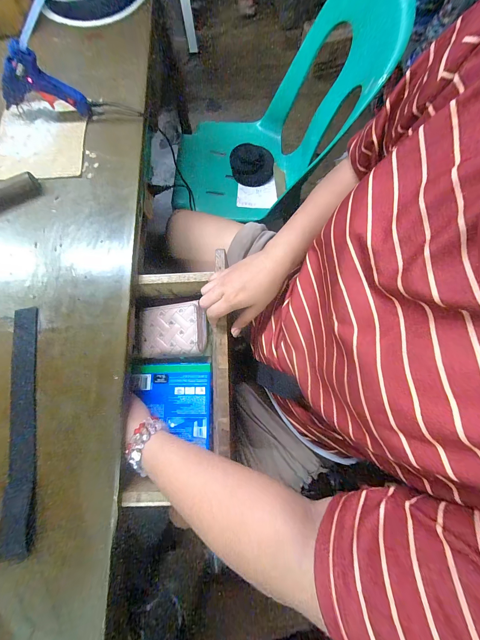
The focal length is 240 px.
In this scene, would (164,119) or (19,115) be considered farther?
(164,119)

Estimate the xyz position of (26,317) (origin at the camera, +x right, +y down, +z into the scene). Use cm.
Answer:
(-30.0, -0.7, 33.7)

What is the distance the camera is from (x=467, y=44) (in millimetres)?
150

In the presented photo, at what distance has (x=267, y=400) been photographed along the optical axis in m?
0.43

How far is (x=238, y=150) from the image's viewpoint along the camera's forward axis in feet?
2.33

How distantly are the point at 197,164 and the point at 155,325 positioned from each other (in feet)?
1.92

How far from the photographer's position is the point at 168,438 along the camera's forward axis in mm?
305

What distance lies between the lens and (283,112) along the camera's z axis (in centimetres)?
71.3

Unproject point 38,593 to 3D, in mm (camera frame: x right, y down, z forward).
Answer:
(-209, 280, 272)

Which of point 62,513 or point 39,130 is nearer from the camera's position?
point 62,513

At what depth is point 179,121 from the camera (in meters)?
1.09

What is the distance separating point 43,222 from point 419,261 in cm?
48.2

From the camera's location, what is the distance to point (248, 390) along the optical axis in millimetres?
437

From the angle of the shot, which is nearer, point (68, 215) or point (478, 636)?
point (478, 636)

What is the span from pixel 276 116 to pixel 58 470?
0.99 m

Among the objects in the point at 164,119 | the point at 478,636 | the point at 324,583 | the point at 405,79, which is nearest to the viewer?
the point at 478,636

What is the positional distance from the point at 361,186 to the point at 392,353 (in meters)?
0.14

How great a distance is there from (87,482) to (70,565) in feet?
0.25

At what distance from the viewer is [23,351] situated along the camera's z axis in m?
0.33

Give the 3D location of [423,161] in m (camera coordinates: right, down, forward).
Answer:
(0.133, -0.116, 0.166)

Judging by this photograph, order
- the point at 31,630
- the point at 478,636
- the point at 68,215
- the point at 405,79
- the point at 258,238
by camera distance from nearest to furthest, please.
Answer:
the point at 478,636 → the point at 405,79 → the point at 31,630 → the point at 68,215 → the point at 258,238

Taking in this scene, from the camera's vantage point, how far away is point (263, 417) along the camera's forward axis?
1.369 ft

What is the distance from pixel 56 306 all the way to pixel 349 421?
0.40 m
